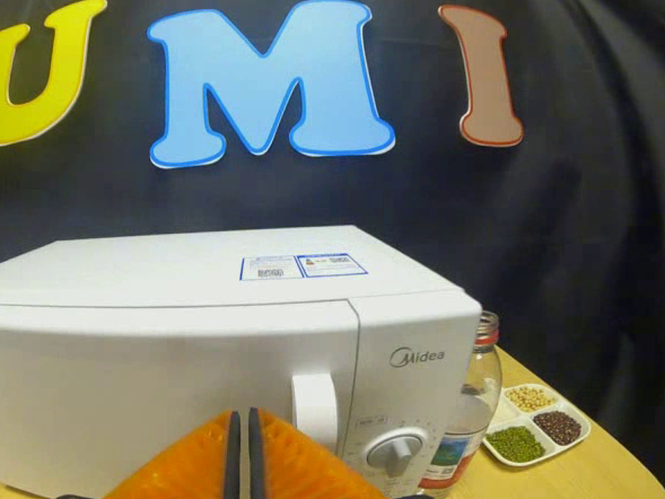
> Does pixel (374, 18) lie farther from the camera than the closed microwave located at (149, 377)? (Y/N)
Y
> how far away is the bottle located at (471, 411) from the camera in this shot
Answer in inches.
9.2 inches
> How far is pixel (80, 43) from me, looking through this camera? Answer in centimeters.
40.9 centimeters
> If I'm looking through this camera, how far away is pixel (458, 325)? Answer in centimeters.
18.2 centimeters
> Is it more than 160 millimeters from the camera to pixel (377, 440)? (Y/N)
Y
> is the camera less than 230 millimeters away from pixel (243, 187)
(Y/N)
N
